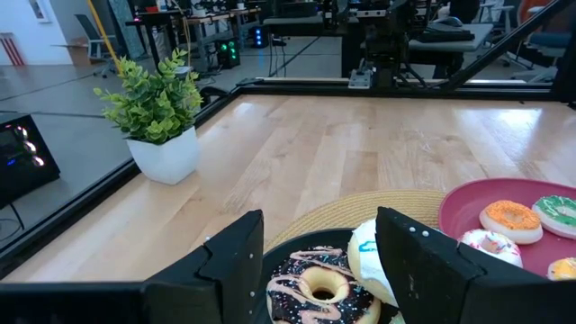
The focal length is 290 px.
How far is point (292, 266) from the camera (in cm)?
23.6
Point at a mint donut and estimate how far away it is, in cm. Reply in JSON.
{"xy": [554, 207], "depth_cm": 29.0}
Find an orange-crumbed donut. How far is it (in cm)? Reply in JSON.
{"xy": [510, 214], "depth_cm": 28.2}
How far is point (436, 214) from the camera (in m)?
0.329
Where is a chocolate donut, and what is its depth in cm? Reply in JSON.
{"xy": [317, 293], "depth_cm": 22.8}
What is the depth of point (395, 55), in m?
0.656
